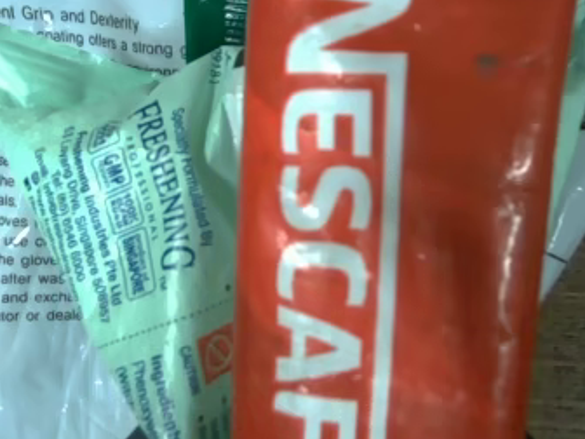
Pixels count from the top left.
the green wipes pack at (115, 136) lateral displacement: 28 millimeters left
